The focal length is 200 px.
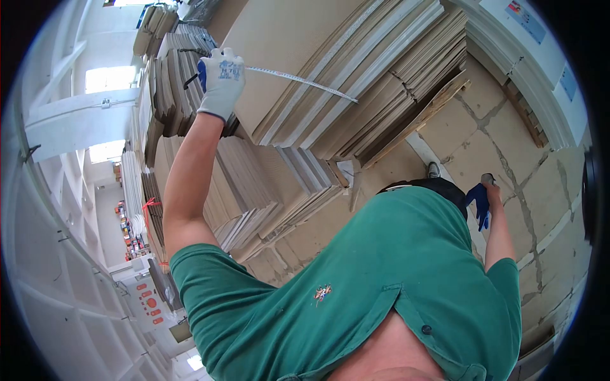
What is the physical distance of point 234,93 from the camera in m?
0.309

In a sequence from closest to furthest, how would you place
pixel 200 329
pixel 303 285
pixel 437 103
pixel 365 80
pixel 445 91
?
pixel 200 329, pixel 303 285, pixel 365 80, pixel 445 91, pixel 437 103

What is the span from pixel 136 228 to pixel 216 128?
7.272ft

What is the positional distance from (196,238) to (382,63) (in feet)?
2.544

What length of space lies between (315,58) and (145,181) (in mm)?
1058

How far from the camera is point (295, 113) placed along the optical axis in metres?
0.643

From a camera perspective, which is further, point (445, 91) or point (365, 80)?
point (445, 91)

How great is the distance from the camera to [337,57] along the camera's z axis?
0.477 m

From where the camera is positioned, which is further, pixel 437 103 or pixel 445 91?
pixel 437 103

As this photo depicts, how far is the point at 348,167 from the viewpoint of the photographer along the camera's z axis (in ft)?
4.456

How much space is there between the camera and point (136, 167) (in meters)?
1.652

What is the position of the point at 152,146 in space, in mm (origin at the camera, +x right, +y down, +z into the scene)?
(-1048, -358, 1099)

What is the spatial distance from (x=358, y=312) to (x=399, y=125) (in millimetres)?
1052

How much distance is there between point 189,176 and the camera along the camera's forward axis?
27.0 centimetres

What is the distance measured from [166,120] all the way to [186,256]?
4.274 ft

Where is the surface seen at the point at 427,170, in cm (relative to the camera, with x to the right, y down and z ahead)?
(80.5, -16.0, 101.9)

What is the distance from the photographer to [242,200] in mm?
976

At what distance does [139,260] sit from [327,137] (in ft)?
24.134

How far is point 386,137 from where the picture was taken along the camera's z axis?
0.999 m

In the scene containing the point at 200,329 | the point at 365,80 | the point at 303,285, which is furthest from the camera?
the point at 365,80

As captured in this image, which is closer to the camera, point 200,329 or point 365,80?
point 200,329

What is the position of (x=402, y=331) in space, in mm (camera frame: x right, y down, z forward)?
(101, 131, 135)

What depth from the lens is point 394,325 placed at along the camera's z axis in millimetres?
144
